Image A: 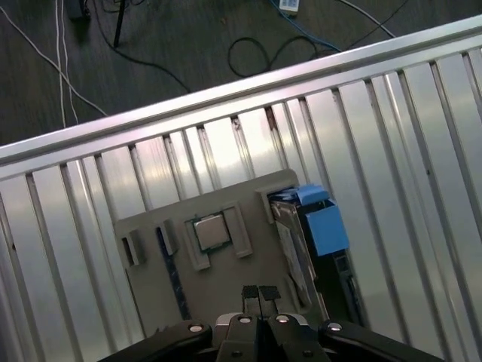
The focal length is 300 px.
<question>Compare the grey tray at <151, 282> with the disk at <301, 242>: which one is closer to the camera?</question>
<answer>The disk</answer>
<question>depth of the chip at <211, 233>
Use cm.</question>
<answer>About 31.7cm</answer>
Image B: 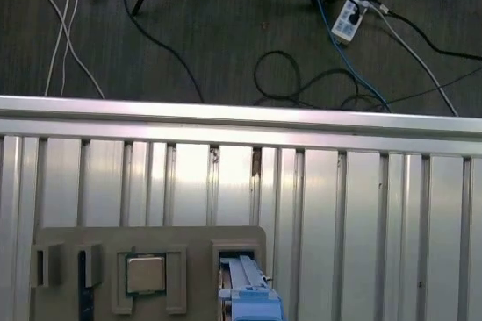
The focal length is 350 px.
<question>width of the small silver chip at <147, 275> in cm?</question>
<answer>About 3.2cm</answer>
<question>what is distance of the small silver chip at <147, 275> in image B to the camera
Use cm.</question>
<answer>About 30.4cm</answer>
